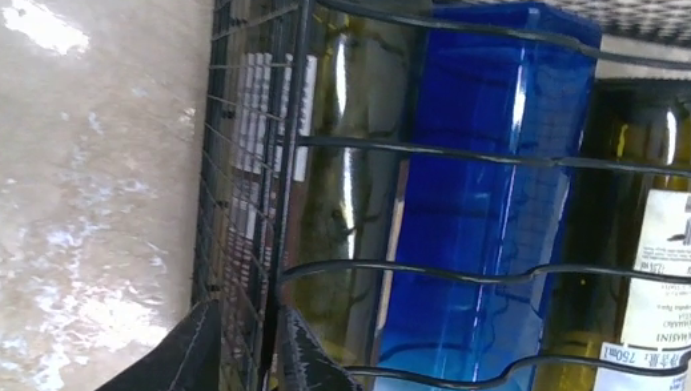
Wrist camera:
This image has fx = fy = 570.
the spot at (418, 150) depth estimate	23 cm
distant one of the spot at (23, 245), the spot at (673, 387)	the spot at (673, 387)
the spot at (37, 201) or the spot at (357, 55) in front	the spot at (357, 55)
viewer distance to the spot at (15, 35)	23 cm
line length the spot at (418, 150) to the spot at (15, 35)	18 cm
